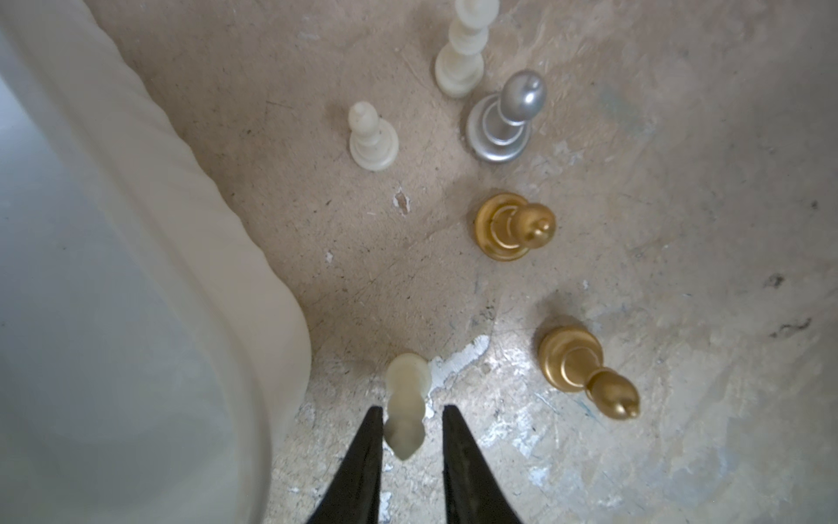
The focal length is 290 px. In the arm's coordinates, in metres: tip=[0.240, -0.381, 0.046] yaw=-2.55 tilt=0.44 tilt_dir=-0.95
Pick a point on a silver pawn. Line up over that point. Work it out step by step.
Silver pawn: at (499, 139)
Where the gripper would land: (416, 423)
Offset right in the picture: about 0.031 m
Offset up in the picture: about 0.091 m
Picture right, in the arm's axes = (cos(yaw), sin(yaw)) = (cos(-2.55), sin(-2.55)) = (-0.830, -0.558)
Picture up, in the arm's axes = (-sin(yaw), cos(yaw)) = (0.558, -0.830)
Move = offset right * picture right + offset up * picture up = 0.031 * (-0.830, -0.558) + 0.091 * (0.558, -0.830) = (0.025, -0.093) m
New position = tip + move = (0.240, -0.381) + (0.025, -0.093) = (0.265, -0.474) m
Distance to move = sqrt(0.025^2 + (-0.093)^2) = 0.096 m
Lined up before the move (within 0.02 m)? 0.096 >= 0.02, so no
